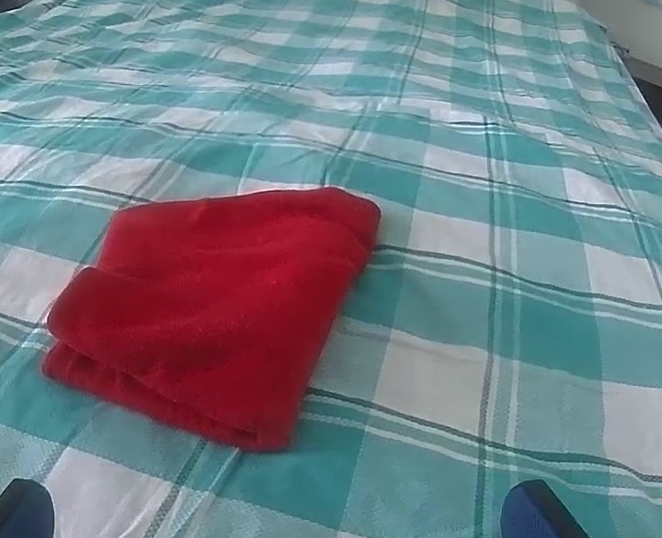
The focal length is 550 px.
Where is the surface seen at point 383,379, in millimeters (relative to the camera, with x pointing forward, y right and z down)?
(377, 37, 76)

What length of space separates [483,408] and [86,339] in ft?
0.904

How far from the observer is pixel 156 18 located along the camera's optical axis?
3.854 feet

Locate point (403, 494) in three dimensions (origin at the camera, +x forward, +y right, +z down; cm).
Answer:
(30.4, 4.5, 13.2)

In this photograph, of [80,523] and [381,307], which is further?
[381,307]

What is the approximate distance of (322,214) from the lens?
481mm

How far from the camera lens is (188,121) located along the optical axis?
0.681 m

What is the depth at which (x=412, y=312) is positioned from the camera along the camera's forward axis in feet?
1.416

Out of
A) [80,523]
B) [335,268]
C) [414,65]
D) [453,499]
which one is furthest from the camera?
[414,65]

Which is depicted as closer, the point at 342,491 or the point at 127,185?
the point at 342,491

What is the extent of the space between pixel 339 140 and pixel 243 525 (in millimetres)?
487

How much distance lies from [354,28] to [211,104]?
590 millimetres

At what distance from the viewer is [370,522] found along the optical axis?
28.7 cm

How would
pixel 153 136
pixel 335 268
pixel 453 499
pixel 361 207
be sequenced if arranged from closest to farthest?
pixel 453 499
pixel 335 268
pixel 361 207
pixel 153 136

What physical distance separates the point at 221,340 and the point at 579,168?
55.7 centimetres

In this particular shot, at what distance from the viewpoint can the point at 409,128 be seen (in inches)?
28.66

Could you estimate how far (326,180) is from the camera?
1.861 ft

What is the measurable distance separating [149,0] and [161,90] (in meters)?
0.720

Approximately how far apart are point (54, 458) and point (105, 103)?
23.02 inches

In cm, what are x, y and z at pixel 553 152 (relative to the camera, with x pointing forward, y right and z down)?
(69.8, 30.4, -16.3)

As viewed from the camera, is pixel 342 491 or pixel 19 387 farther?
pixel 19 387

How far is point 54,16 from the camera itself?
124.9 cm

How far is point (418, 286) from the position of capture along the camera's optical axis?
0.456 meters
